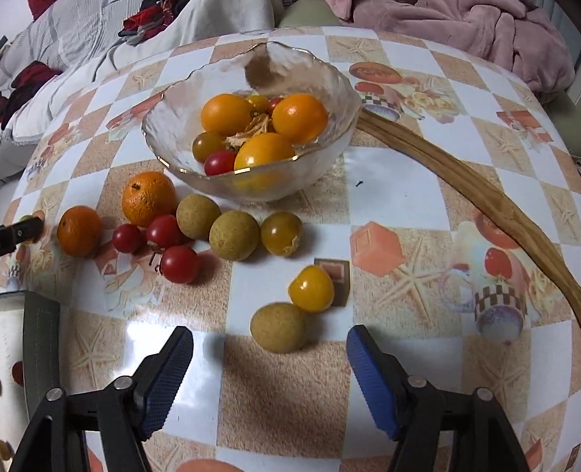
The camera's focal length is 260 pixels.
[request] what depth is the spot at (86, 359) at
[reply] Approx. 0.120 m
[request] Where in the image do you see a long curved wooden strip, and how far from the camera (in meters)?
[reply] (486, 199), 0.138 m
[request] Depth estimate for the spot at (270, 258), please.
[reply] Approx. 0.141 m
[request] Check whether the camera can see a longan.
[reply] Yes
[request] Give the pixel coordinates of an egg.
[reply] Not in the image
